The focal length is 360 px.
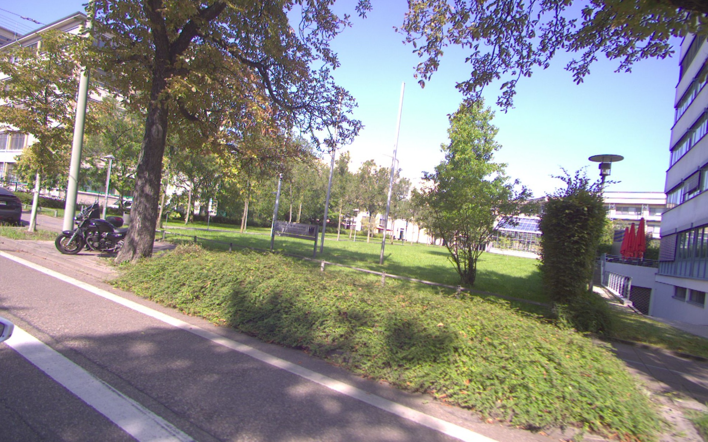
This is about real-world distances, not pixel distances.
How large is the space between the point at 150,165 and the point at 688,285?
82.8ft

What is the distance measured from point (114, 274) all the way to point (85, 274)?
108 centimetres

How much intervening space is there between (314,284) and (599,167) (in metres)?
9.83

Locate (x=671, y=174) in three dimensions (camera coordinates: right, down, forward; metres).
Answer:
(22.38, -3.88, 25.80)

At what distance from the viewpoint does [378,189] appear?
40380 millimetres

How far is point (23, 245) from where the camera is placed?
33.1ft

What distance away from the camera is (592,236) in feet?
27.7

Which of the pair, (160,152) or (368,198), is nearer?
(160,152)

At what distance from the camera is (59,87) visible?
496 inches

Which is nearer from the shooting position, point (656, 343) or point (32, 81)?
point (656, 343)

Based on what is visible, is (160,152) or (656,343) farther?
(160,152)

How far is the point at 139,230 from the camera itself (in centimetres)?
870

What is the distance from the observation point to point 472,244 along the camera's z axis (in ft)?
39.6

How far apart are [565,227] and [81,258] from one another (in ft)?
39.3

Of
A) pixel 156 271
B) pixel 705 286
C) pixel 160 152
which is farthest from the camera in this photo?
pixel 705 286

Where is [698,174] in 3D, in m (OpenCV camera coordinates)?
(18.67, -2.96, 19.80)

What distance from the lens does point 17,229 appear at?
1404cm

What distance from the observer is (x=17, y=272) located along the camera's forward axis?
6980mm

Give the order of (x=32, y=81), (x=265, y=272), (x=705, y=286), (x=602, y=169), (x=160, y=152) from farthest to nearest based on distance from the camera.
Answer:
(x=705, y=286) → (x=32, y=81) → (x=602, y=169) → (x=160, y=152) → (x=265, y=272)

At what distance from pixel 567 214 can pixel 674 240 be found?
2133 centimetres

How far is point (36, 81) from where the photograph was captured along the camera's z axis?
1234 centimetres

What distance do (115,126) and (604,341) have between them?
90.8 ft

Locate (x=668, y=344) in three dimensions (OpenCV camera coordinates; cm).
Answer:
(623, 218, 725)
